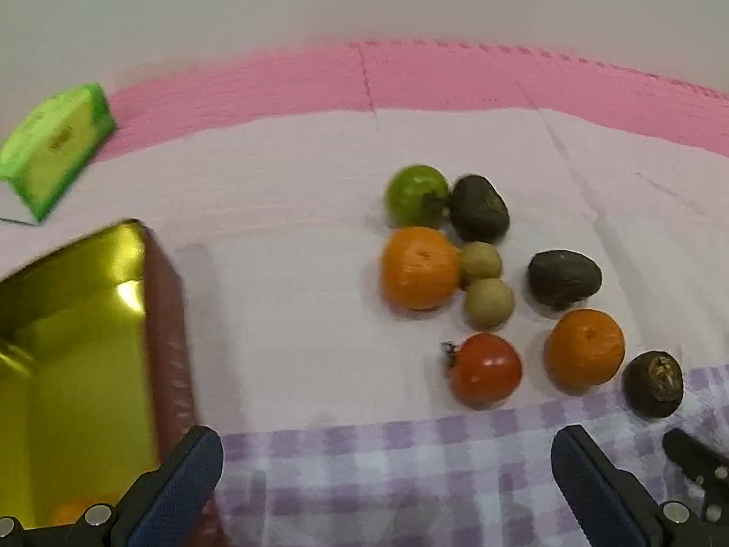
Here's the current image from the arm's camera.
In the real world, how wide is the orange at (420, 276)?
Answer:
It measures about 3.8cm.
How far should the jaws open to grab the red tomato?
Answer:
My estimate is 3.2cm.
